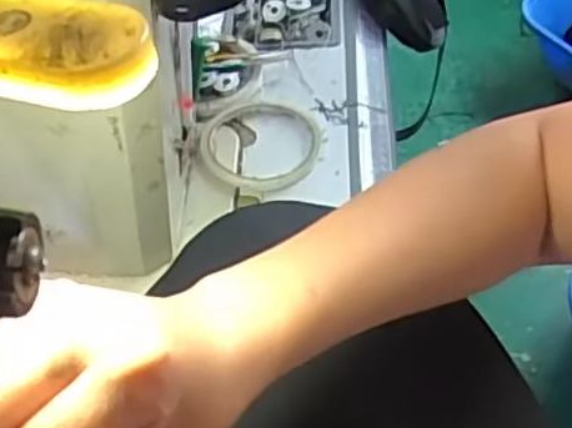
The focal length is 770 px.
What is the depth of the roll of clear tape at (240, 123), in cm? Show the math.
Endpoints: (197, 147), (321, 147)
Actual size ≈ 9.3 cm
Apparent size = 321 − 197 = 124 px
Depth = focal length × actual size / apparent size = 770 × 9.3 / 124 = 57.8 cm
